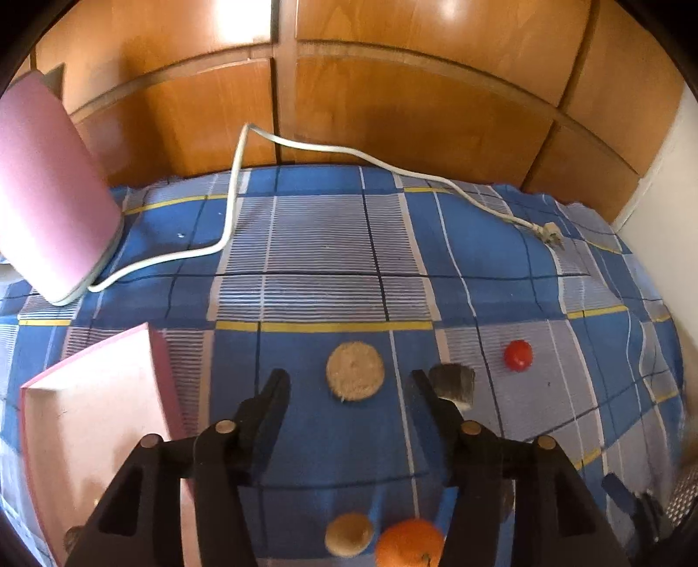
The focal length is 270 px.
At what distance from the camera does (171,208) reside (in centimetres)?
23.9

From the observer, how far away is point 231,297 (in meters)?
0.192

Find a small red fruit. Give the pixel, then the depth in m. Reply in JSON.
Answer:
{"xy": [518, 356], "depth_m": 0.176}

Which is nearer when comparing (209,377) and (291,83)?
(209,377)

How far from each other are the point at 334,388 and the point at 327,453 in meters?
0.043

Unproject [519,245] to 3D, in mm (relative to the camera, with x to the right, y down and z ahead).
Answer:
(185, -63, 239)

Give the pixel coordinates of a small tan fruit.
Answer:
(349,540)

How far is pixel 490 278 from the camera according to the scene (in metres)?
0.235

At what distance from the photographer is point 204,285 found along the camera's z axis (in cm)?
19.4

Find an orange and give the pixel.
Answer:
(410, 542)

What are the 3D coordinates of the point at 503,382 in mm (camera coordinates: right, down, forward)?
(125, 63, 181)

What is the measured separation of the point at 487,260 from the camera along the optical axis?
0.798 feet

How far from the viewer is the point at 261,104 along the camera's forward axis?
0.765 feet

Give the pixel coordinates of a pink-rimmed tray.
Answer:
(87, 414)

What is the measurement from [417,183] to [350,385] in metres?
0.234

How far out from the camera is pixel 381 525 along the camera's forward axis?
122 millimetres

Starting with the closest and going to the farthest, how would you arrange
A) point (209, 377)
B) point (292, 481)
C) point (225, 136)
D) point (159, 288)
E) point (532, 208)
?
1. point (292, 481)
2. point (209, 377)
3. point (159, 288)
4. point (225, 136)
5. point (532, 208)

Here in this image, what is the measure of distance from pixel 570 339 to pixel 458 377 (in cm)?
17.8

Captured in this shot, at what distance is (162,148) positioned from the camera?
0.244 m

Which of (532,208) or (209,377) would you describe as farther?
(532,208)

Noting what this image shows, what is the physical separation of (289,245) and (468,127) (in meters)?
0.281

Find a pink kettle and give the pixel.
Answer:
[47,196]
